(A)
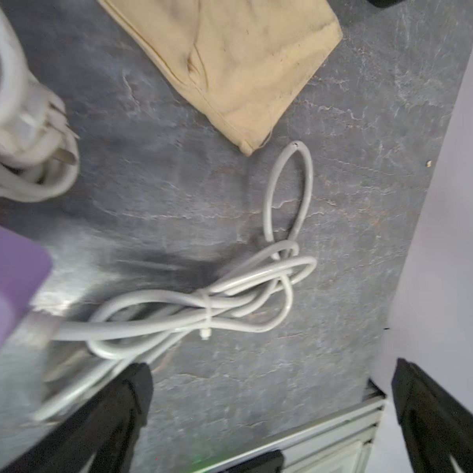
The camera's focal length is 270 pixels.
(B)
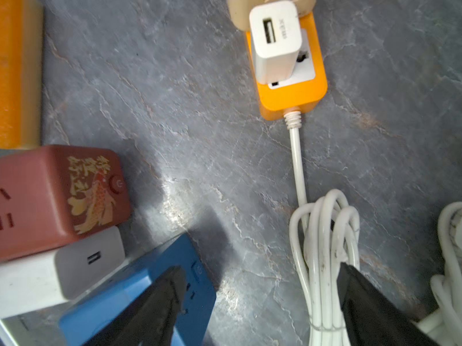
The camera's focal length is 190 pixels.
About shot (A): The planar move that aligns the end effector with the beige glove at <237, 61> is 0.02 m left and 0.10 m up.
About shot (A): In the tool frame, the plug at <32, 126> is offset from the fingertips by 0.10 m left, 0.08 m up and 0.05 m forward.
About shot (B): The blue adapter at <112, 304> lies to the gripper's left.
